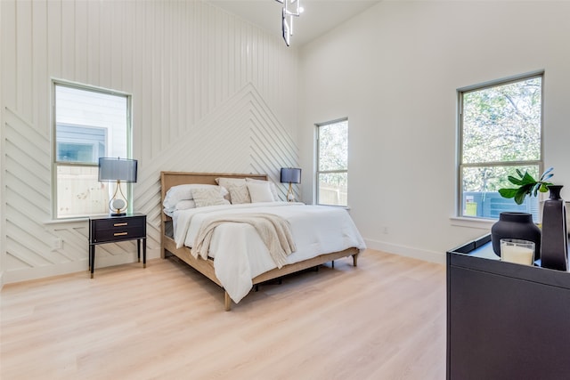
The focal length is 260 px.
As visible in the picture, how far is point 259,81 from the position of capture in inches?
195

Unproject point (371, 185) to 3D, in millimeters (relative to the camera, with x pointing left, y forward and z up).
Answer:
(-1430, 4324, 73)

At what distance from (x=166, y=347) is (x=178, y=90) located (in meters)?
3.51

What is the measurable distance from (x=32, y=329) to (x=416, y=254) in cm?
416

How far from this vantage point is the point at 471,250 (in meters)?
1.24

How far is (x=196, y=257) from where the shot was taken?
2639 mm

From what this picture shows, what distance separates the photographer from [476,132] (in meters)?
3.32

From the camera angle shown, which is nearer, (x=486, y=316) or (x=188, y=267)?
(x=486, y=316)

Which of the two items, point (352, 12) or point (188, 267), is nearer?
point (188, 267)

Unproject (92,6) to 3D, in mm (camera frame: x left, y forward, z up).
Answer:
(2383, 3244, 2267)

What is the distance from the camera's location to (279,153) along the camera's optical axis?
531 centimetres

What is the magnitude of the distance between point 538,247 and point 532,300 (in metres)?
0.32

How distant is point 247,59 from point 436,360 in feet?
16.2

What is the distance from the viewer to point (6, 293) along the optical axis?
256 cm

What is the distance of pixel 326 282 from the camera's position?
2873 millimetres

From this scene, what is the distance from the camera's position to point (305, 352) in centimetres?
168

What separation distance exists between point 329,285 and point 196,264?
1.41 meters

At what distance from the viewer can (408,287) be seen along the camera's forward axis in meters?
2.71

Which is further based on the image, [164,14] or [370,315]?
[164,14]

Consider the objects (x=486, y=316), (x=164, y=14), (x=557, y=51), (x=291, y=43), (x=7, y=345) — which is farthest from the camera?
(x=291, y=43)

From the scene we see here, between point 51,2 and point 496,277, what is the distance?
4657mm

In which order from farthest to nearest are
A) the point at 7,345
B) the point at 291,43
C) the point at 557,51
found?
the point at 291,43, the point at 557,51, the point at 7,345

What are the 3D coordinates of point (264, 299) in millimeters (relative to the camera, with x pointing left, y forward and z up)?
(196, 2461, -1027)
